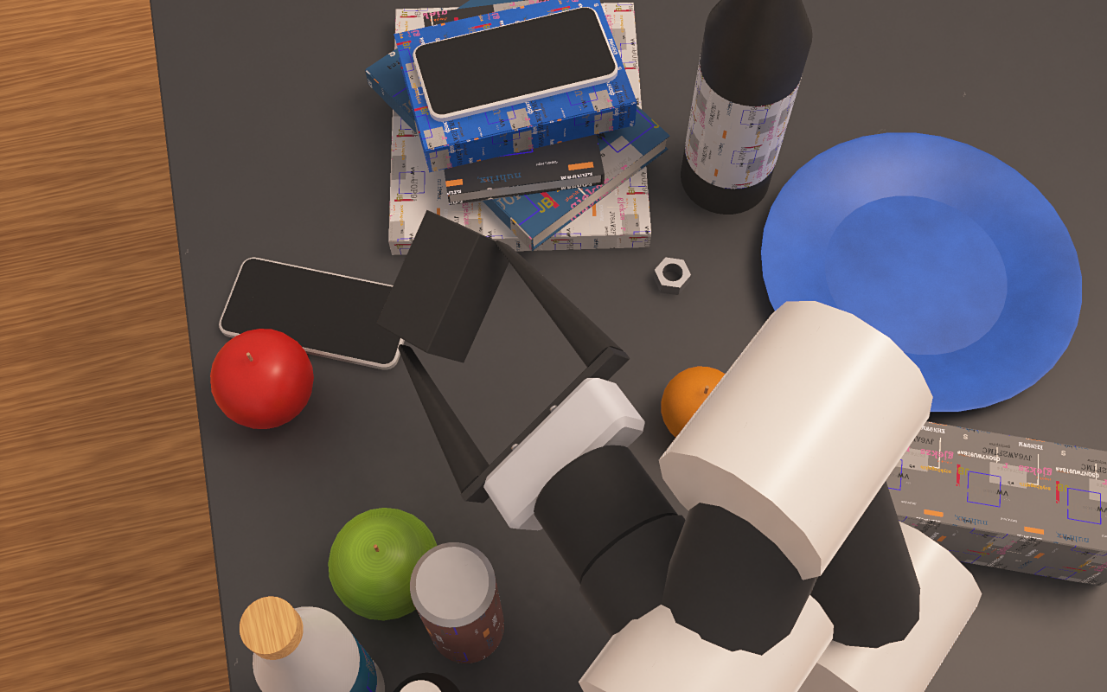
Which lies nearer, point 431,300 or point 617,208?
point 431,300

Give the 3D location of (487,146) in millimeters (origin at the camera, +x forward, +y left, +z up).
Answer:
(925, 52, 157)

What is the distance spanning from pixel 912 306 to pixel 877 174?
0.403 ft

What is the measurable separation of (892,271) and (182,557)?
987 mm

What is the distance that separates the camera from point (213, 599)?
148.2 centimetres

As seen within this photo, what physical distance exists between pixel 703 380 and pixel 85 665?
3.198 feet

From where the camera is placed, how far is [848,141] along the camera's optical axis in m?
0.995

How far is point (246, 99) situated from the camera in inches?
40.85

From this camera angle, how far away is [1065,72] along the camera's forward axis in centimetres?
104.7

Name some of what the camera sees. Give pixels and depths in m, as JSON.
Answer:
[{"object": "box", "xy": [1007, 501], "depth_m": 0.800}]

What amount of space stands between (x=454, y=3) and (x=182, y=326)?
762mm

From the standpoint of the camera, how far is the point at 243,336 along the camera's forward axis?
34.25 inches

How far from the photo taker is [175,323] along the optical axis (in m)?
1.644

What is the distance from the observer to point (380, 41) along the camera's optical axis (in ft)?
3.491

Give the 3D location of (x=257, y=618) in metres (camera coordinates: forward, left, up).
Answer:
(0.616, 0.155, -0.143)

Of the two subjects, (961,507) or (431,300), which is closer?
(431,300)

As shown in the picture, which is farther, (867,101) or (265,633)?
(867,101)

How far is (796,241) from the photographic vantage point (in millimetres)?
961
